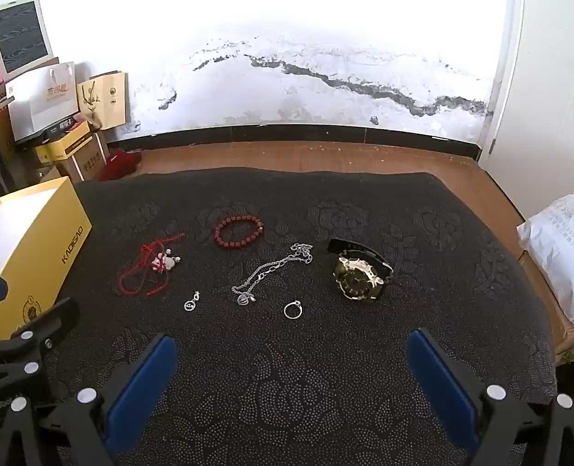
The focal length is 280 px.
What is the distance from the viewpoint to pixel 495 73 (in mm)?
1172

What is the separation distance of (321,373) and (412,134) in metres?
1.67

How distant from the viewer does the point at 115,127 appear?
5.064ft

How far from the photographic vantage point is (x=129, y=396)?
6.5cm

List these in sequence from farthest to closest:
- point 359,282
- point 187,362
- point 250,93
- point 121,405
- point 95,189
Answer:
1. point 250,93
2. point 95,189
3. point 359,282
4. point 187,362
5. point 121,405

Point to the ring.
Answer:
[292, 309]

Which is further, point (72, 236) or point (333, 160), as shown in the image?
point (333, 160)

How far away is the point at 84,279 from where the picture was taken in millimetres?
327

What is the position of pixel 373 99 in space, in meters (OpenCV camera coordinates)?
(0.486, -0.774, 1.435)

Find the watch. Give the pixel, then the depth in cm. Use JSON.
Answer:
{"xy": [358, 276], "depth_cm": 28.8}

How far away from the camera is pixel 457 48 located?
1142 millimetres

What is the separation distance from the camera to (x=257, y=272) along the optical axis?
337 mm

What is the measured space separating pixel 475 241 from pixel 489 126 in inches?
61.59

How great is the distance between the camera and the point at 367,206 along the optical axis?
0.43 meters

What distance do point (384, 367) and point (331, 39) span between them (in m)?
1.53

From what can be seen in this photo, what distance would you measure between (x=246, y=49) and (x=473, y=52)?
1.31m

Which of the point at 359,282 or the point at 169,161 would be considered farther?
the point at 169,161

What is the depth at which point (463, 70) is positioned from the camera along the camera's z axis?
1.22m

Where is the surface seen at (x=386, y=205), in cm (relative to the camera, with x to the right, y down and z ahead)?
(15.9, -4.5, 43.2)
